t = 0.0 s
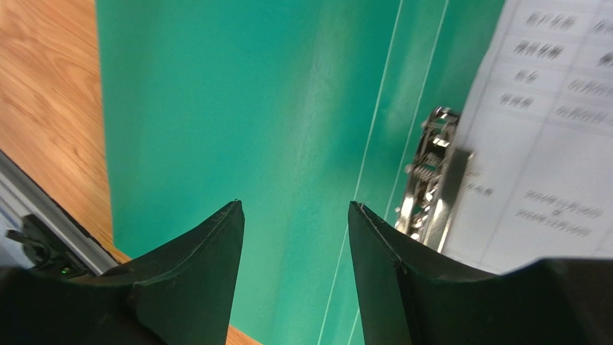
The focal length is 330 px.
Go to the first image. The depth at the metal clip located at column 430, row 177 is 6.6 in.
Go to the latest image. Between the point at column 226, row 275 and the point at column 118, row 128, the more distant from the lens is the point at column 118, row 128.
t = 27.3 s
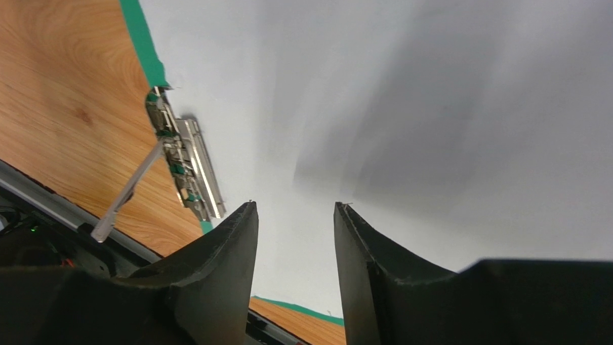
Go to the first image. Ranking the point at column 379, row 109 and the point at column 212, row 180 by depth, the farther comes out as the point at column 212, row 180.
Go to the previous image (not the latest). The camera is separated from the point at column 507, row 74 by 5.8 in.
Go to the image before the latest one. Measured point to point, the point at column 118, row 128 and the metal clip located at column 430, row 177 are 10.0 in apart.
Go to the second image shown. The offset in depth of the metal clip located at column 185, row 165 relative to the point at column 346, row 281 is 3.6 in.
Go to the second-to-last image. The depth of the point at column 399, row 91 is 6.6 in.
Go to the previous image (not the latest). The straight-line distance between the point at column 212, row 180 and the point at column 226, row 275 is 5.5 in.
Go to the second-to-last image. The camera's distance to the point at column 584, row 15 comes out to 5.2 in.
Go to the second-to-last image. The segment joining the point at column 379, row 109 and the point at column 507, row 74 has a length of 2.3 in.
